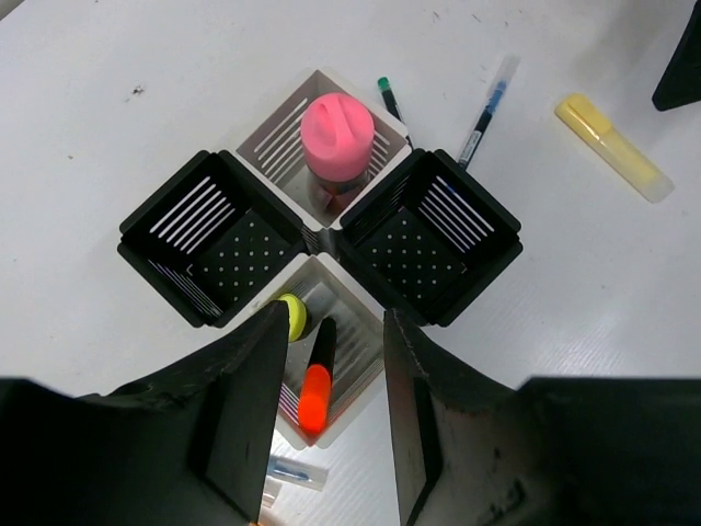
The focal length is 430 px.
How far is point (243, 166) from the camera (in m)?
0.254
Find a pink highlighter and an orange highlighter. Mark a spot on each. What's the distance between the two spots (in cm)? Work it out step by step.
Pink highlighter: pixel (337, 134), depth ≈ 23.0 cm
Orange highlighter: pixel (315, 389), depth ≈ 25.1 cm
Offset across the image ≈ 14.3 cm
Depth offset = 25.1 − 23.0 = 2.1 cm
Total distance = √(offset across the image² + depth offset²) = √(14.3² + 2.1²) = 14.5 cm
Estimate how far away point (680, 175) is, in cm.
37.2
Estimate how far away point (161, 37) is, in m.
0.387
